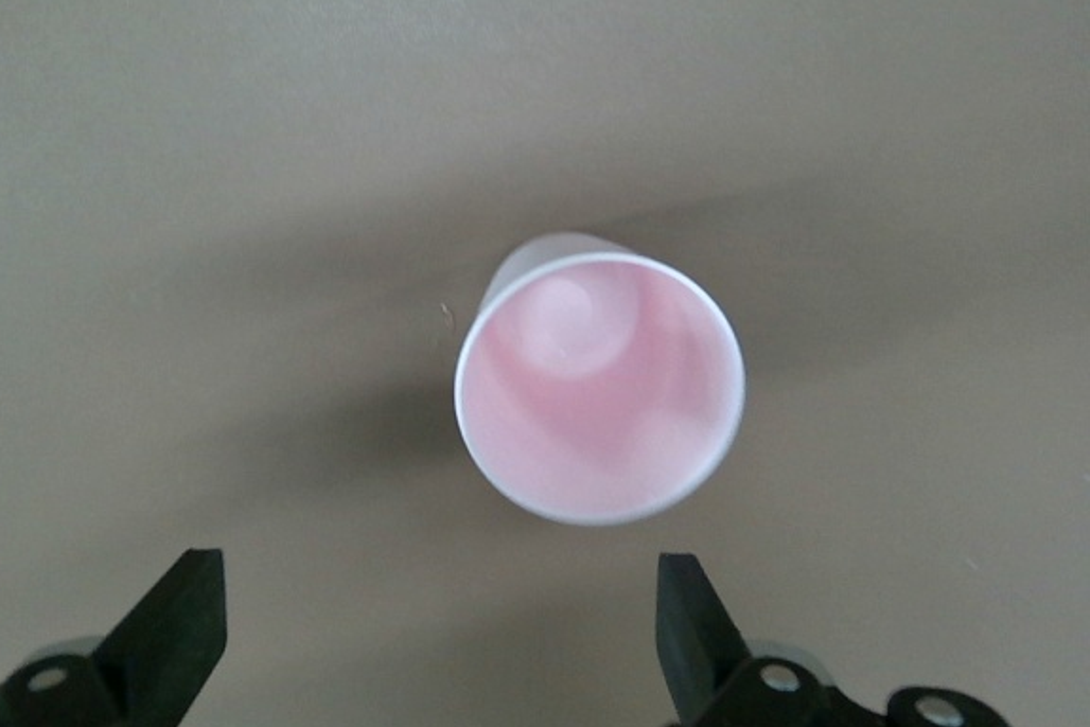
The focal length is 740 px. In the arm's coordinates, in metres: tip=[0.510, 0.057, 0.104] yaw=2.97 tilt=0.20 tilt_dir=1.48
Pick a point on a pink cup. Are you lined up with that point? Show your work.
Pink cup: at (600, 377)
Going straight down, the gripper lands at: (456, 372)
Offset right in the picture ≈ 0.053 m
Offset up in the picture ≈ 0.000 m
Picture right, in the arm's axes = (cos(yaw), sin(yaw)) = (cos(2.97), sin(2.97)) = (-0.985, 0.171)
Picture up, in the arm's axes = (-sin(yaw), cos(yaw)) = (-0.171, -0.985)
Move = offset right * picture right + offset up * picture up = 0.053 * (-0.985, 0.171) + 0.000 * (-0.171, -0.985) = (-0.052, 0.009) m
New position = tip + move = (0.510, 0.057) + (-0.052, 0.009) = (0.458, 0.066) m
Length of the move = sqrt((-0.052)^2 + 0.009^2) = 0.053 m
Lined up (within 0.02 m)? 0.053 >= 0.02, so no
